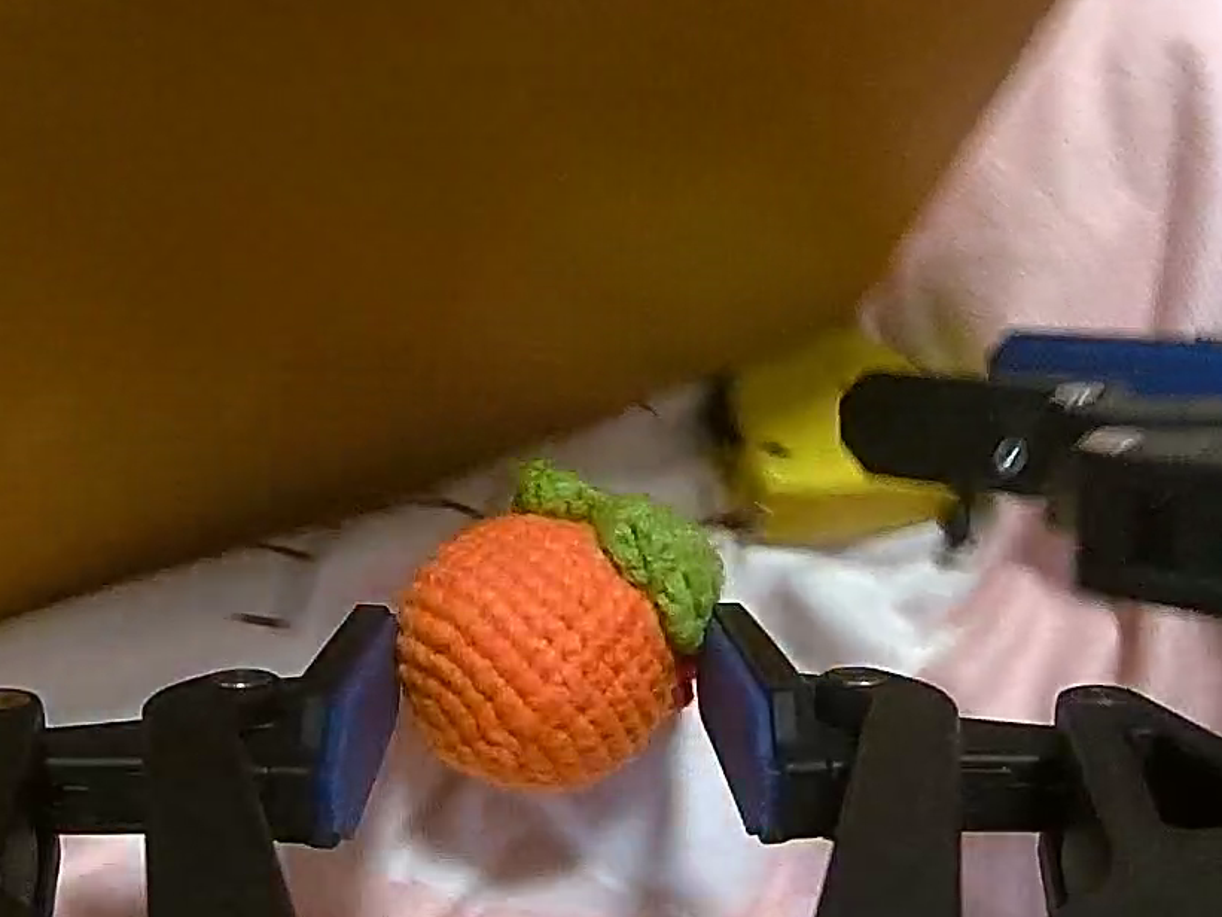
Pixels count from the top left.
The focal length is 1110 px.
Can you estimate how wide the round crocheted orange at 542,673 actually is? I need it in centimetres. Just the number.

3.2

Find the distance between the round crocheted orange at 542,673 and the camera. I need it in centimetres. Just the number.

12.9

